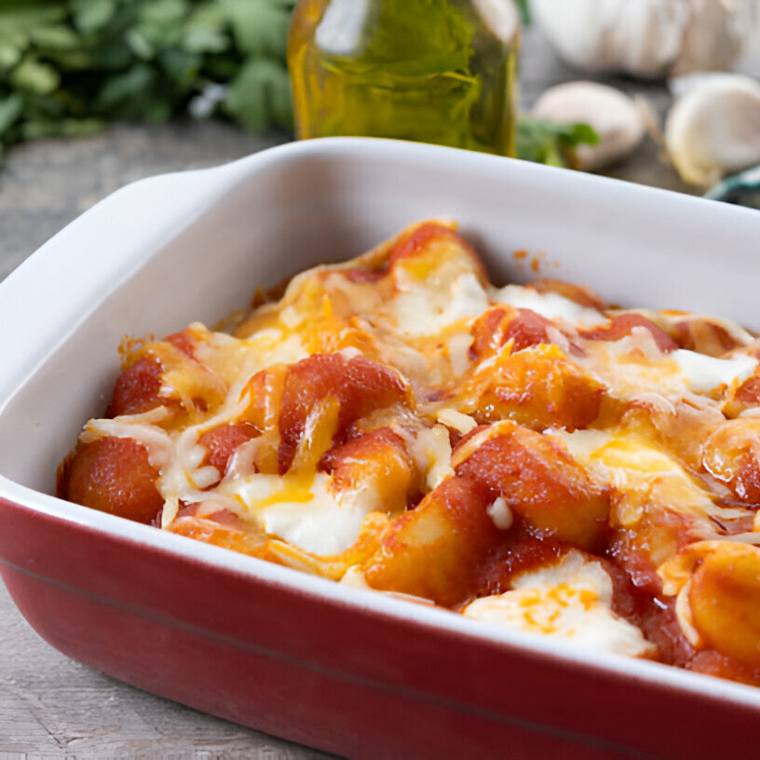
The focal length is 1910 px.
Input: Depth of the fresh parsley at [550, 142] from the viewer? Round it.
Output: ~51 cm
